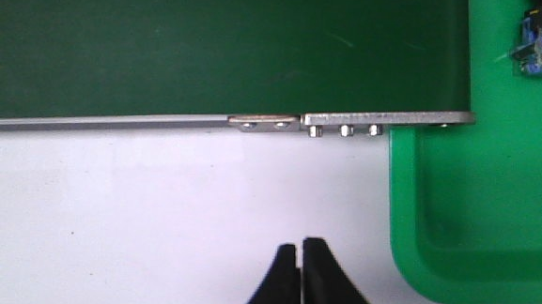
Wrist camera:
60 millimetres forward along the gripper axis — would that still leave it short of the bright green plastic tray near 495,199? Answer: Yes
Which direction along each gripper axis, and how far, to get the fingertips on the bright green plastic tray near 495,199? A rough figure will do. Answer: It's 0.12 metres to the right, 0.06 metres down and 0.15 metres forward.
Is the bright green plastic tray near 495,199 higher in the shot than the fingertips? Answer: Yes.
